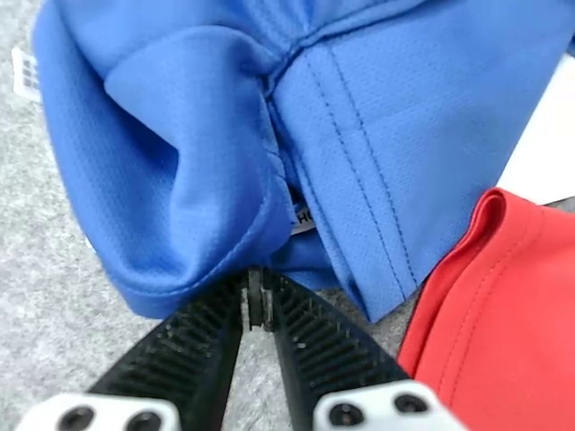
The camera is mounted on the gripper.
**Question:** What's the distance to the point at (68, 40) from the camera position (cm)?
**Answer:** The point at (68, 40) sits about 9.3 cm away.

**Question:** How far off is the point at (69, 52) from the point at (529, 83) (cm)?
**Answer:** About 11.6 cm.

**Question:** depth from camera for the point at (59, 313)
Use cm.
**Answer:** Roughly 14.3 cm.

